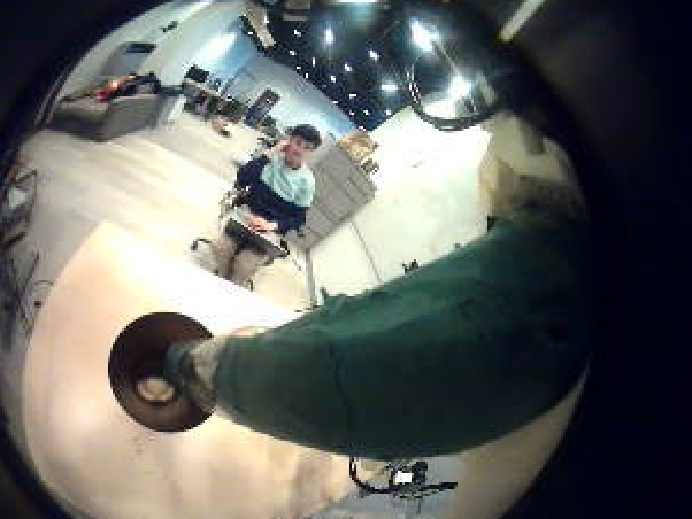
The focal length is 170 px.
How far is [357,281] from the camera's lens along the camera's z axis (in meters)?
1.860

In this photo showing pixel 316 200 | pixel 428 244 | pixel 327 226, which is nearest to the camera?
pixel 428 244

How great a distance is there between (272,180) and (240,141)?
4.264m

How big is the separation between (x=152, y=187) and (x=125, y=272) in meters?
1.641

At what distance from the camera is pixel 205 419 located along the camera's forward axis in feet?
0.203

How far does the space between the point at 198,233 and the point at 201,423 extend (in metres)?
1.683

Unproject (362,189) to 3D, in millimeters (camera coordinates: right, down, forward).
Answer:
(242, -907, 2281)

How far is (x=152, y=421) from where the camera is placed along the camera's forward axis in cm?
3.9

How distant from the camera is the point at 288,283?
1.902m

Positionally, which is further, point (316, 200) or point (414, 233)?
point (316, 200)

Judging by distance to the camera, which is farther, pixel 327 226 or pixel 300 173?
pixel 327 226

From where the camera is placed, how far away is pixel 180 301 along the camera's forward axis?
0.274 metres

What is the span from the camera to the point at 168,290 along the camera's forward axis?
26.0 cm

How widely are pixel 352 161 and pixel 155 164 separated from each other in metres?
2.282

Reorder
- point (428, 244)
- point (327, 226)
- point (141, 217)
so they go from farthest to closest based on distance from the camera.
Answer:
point (327, 226)
point (428, 244)
point (141, 217)

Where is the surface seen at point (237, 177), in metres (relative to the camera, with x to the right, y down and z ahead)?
(-0.609, -0.536, 0.877)

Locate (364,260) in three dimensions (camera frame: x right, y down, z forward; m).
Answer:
(0.202, 0.011, 1.951)

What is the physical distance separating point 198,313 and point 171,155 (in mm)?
2584

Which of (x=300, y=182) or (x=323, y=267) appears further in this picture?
(x=323, y=267)

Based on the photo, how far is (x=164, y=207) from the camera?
37.12 inches

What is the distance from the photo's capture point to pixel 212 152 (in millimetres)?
2199

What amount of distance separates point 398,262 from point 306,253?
1472mm

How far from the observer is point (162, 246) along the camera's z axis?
794mm
